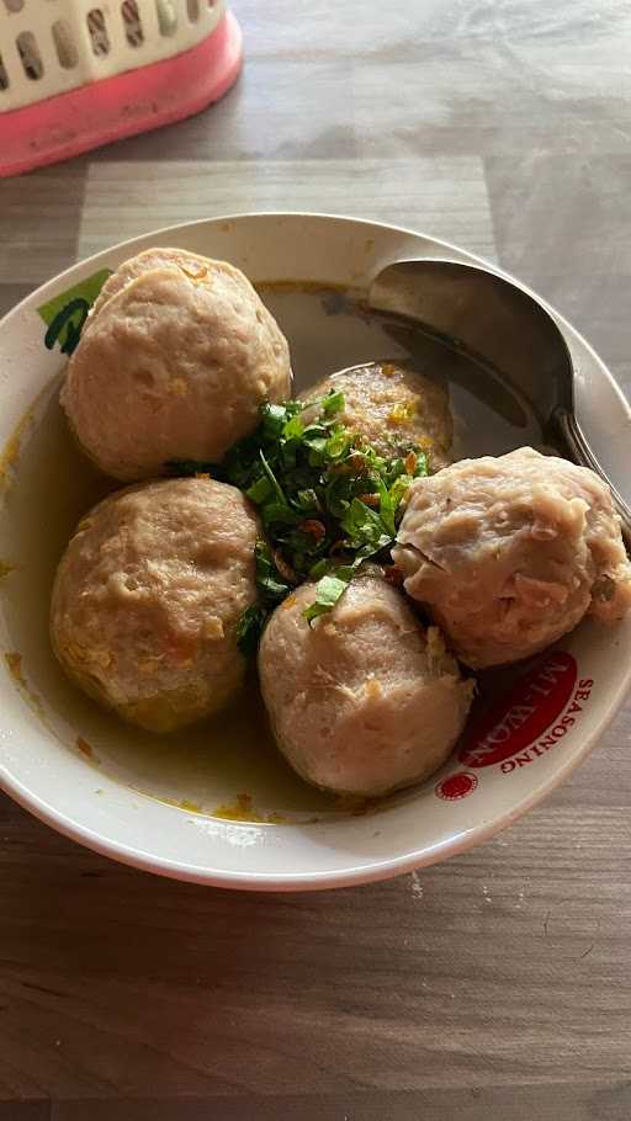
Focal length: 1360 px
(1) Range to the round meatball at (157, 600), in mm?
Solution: 321 mm
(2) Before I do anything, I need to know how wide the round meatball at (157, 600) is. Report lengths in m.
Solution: 0.060 m
